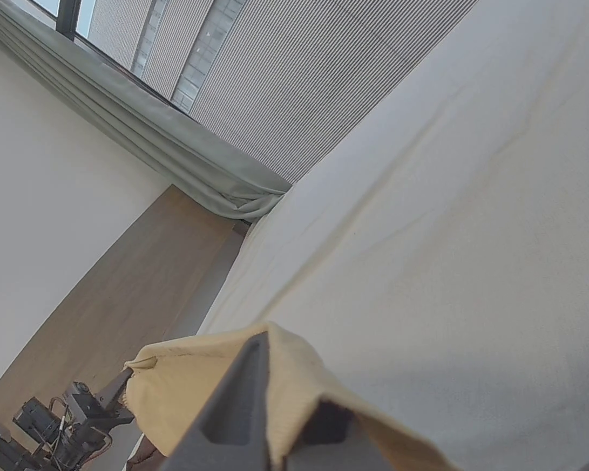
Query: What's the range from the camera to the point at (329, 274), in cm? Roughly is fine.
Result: 49
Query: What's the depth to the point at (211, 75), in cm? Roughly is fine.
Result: 106
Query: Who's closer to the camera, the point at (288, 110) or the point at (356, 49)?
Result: point at (356, 49)
